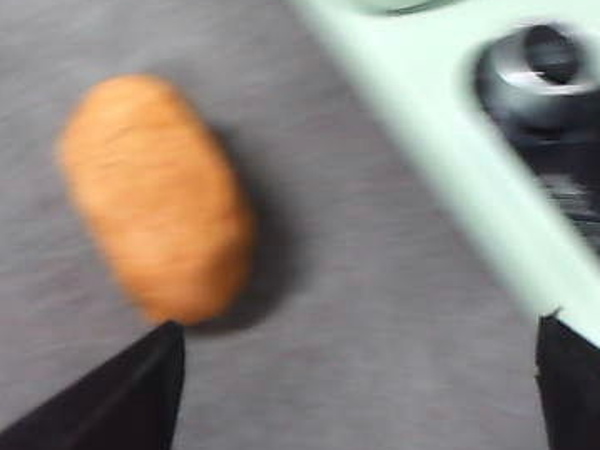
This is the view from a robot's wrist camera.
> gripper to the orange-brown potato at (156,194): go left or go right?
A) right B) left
B)
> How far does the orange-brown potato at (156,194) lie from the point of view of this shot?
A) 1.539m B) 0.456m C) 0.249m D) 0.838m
C)
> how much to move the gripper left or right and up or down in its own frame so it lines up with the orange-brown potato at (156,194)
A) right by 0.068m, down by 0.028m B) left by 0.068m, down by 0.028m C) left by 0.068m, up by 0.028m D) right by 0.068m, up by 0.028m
B)
